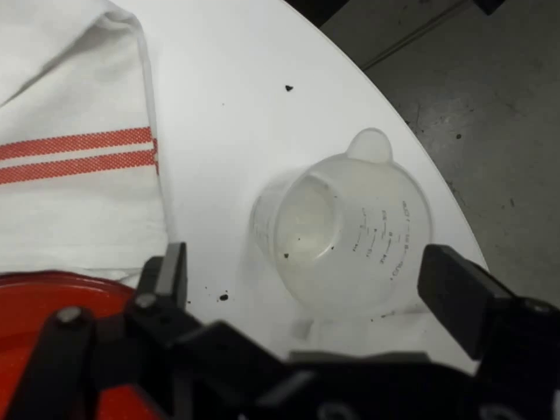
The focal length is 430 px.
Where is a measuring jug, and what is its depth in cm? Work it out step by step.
Position in the image: (341, 220)
Edges: (311, 166), (392, 314)
Size in pixels = √((392 − 311)² + (314 − 166)²) = 169 px
Actual size ≈ 11.5 cm
Depth = focal length × actual size ÷ size in pixels = 430 × 11.5 ÷ 169 = 29.3 cm
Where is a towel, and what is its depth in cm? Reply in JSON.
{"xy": [17, 102], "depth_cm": 25.5}
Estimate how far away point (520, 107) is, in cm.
112.4
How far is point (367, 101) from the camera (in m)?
0.294
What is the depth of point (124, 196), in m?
0.267
